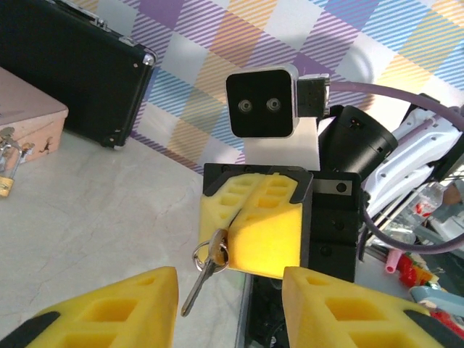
**Question:** How far does the key at pixel (214, 264) sit to either side of the jaws? Tell me briefly.
**Answer:** For the key at pixel (214, 264): 0.6 cm to the left.

